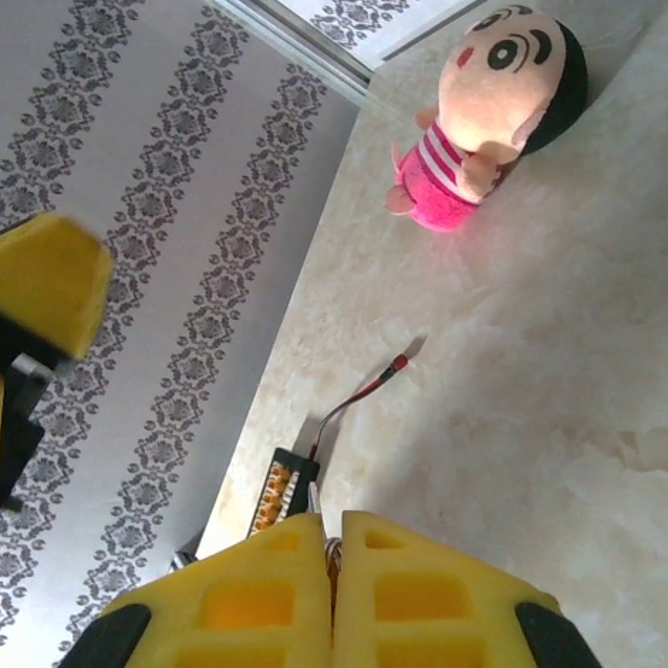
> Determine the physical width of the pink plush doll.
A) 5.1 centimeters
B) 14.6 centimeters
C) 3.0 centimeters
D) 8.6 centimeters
D
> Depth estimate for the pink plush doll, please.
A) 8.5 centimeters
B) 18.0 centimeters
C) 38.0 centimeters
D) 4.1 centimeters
C
